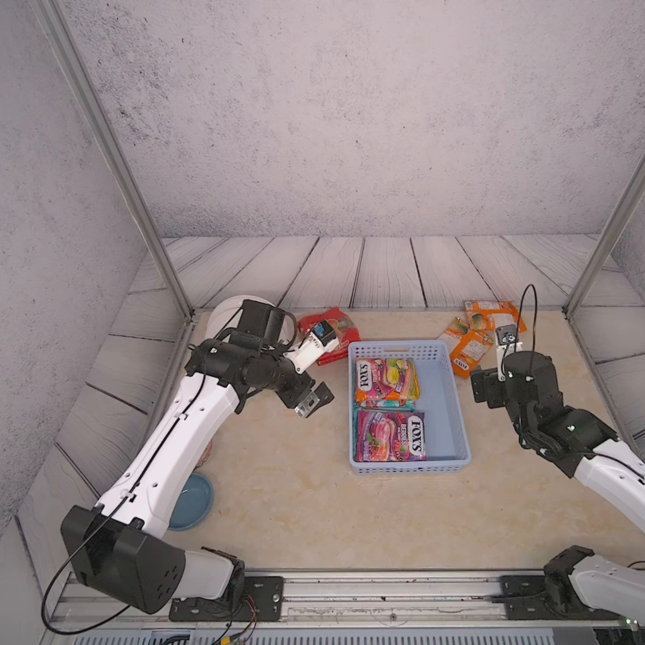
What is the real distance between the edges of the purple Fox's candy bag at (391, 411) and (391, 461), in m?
0.113
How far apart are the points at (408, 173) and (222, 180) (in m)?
0.441
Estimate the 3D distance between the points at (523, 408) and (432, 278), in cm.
65.4
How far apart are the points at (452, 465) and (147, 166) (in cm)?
96.4
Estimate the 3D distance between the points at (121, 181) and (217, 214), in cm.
21.6
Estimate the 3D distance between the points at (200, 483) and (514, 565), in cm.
65.6
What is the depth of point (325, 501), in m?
0.868
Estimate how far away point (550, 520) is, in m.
0.855
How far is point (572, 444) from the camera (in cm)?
52.3
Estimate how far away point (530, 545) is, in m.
0.811
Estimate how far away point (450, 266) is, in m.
1.149
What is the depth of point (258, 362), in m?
0.550
